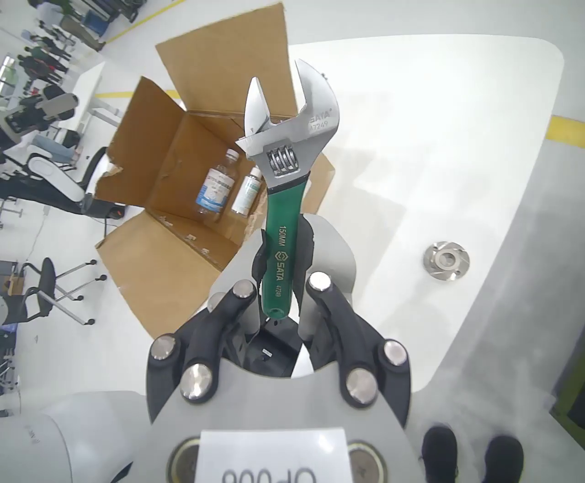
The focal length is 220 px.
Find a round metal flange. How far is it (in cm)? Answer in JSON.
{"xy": [445, 259], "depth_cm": 29.6}
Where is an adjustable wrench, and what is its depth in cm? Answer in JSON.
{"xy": [283, 183], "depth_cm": 10.5}
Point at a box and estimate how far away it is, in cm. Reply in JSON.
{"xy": [151, 255], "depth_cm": 36.2}
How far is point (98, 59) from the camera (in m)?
3.831
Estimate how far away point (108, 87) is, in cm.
315.6
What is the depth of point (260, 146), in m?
0.097
